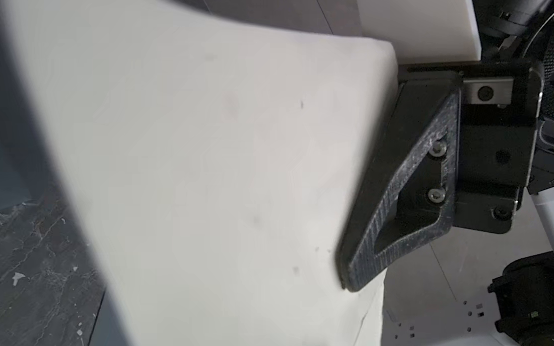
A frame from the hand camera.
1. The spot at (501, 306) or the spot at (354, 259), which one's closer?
spot at (354, 259)
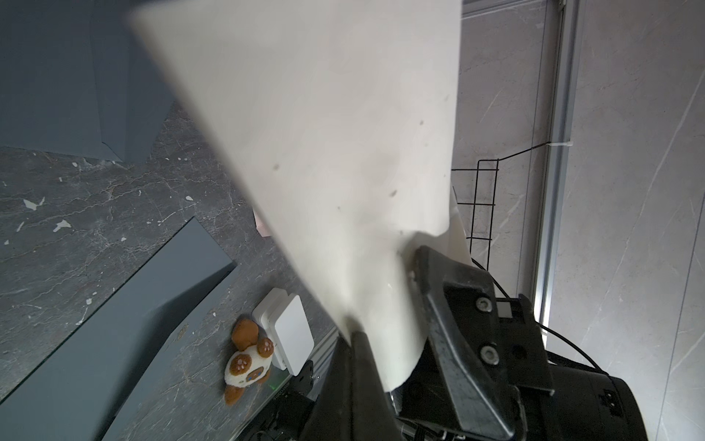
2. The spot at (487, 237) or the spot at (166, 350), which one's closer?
spot at (166, 350)
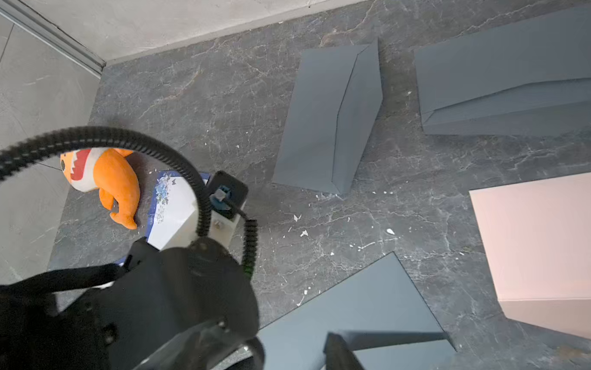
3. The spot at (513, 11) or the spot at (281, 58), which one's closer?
spot at (513, 11)
